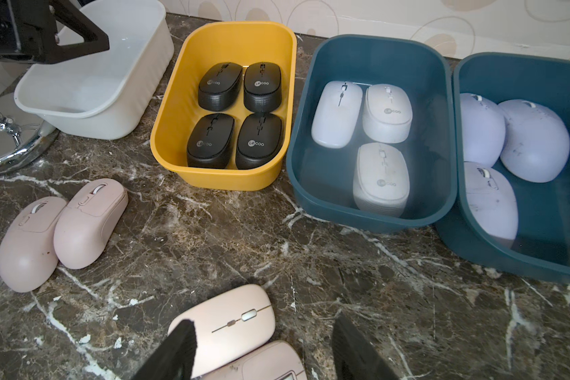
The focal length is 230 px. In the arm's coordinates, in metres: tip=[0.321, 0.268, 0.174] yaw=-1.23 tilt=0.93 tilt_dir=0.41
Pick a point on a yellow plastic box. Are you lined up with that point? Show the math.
Yellow plastic box: at (243, 42)
Spot straight below the gripper: (279, 325)
Offset right in the image ≈ -0.045 m
Offset up in the image ≈ 0.370 m
Image right, in the arm's axes = (cos(yaw), sin(yaw)) = (cos(-1.23), sin(-1.23)) = (0.334, -0.942)
Image up, in the arm's axes = (-sin(yaw), cos(yaw)) = (0.942, 0.334)
Move = offset right × image right + offset up × image up = -0.045 × (0.334, -0.942) + 0.370 × (0.942, 0.334) = (0.334, 0.166) m
Target = tip + move = (0.321, 0.268) + (0.334, 0.166) = (0.655, 0.434) m
Length of the move = √(0.334² + 0.166²) = 0.373 m
Lined up (within 0.02 m)? 0.373 ≥ 0.02, so no
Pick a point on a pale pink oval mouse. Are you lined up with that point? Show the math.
Pale pink oval mouse: at (27, 260)
Spot straight below the gripper: (279, 325)
Offset right in the image ≈ -0.281 m
Offset up in the image ≈ 0.059 m
Image right, in the arm's axes = (cos(yaw), sin(yaw)) = (cos(-1.23), sin(-1.23)) = (0.334, -0.942)
Image up, in the arm's axes = (-sin(yaw), cos(yaw)) = (0.942, 0.334)
Move = offset right × image right + offset up × image up = -0.281 × (0.334, -0.942) + 0.059 × (0.942, 0.334) = (-0.038, 0.284) m
Target = tip + move = (0.321, 0.268) + (-0.038, 0.284) = (0.283, 0.552) m
Length of the move = √((-0.038)² + 0.284²) = 0.287 m
Lined up (within 0.02 m)? 0.287 ≥ 0.02, so no
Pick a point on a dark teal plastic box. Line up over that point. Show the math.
Dark teal plastic box: at (522, 79)
Spot straight below the gripper: (279, 325)
Offset right in the image ≈ 0.309 m
Offset up in the image ≈ 0.256 m
Image right, in the arm's axes = (cos(yaw), sin(yaw)) = (cos(-1.23), sin(-1.23)) = (0.334, -0.942)
Image up, in the arm's axes = (-sin(yaw), cos(yaw)) = (0.942, 0.334)
Move = offset right × image right + offset up × image up = 0.309 × (0.334, -0.942) + 0.256 × (0.942, 0.334) = (0.344, -0.206) m
Target = tip + move = (0.321, 0.268) + (0.344, -0.206) = (0.665, 0.062) m
Length of the move = √(0.344² + (-0.206)²) = 0.401 m
Lined up to begin with (within 0.02 m)? 0.401 ≥ 0.02, so no
